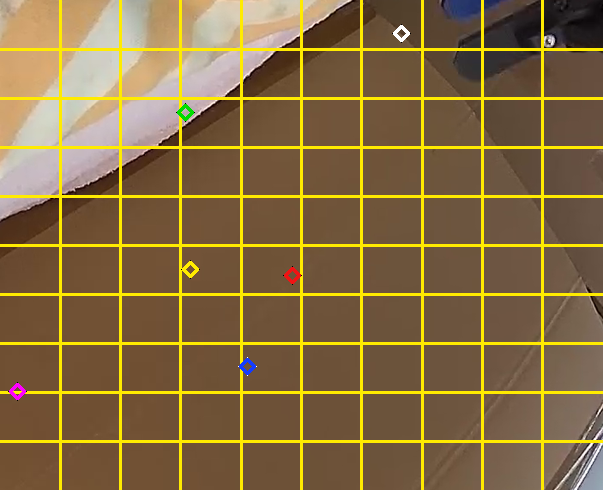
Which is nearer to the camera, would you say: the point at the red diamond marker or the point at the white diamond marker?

the point at the red diamond marker

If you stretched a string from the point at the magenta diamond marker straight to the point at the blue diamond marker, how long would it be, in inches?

6.5 inches

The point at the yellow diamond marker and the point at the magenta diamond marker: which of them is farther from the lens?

the point at the yellow diamond marker

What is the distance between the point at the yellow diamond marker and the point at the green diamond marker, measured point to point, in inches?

4.5 inches

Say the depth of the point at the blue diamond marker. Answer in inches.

18.5 inches

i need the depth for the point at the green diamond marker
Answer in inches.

17.8 inches

